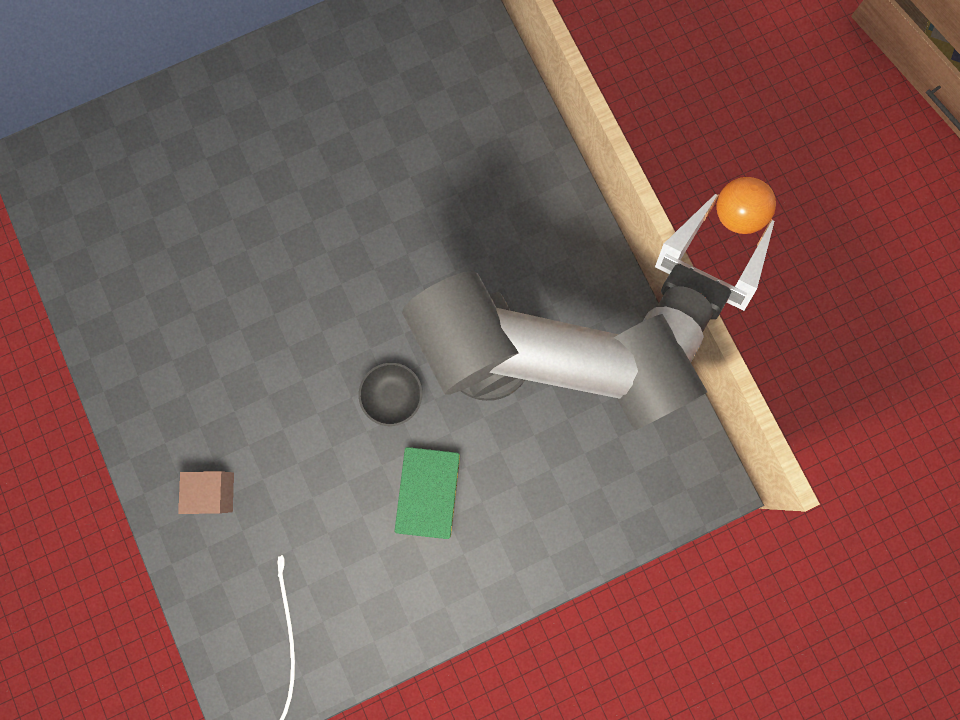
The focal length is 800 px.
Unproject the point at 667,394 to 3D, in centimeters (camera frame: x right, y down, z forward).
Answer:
(20.0, 3.7, 85.5)

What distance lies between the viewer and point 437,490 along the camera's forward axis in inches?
41.10

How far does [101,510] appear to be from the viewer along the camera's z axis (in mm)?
1830

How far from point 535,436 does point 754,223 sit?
392mm

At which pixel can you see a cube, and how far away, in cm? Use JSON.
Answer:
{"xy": [206, 492], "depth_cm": 102.1}

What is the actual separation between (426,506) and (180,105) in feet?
2.23

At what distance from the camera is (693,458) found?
1.08 m

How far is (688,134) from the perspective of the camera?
196.7 centimetres

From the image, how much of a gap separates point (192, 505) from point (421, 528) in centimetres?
29.3

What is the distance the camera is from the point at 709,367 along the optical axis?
106.2 cm

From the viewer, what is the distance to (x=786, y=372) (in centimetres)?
187.0

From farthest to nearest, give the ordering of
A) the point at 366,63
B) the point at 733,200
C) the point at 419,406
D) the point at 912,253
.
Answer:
the point at 912,253, the point at 366,63, the point at 419,406, the point at 733,200

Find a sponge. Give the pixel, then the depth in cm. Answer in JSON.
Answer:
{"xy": [427, 493], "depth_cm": 104.3}

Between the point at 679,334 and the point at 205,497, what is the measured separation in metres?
0.62

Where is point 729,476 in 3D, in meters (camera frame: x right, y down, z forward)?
(0.334, 0.156, 1.072)

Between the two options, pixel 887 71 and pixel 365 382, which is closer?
pixel 365 382

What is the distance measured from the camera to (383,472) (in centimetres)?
107.6

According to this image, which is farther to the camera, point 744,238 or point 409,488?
point 744,238

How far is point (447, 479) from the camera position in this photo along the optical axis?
1.05 m
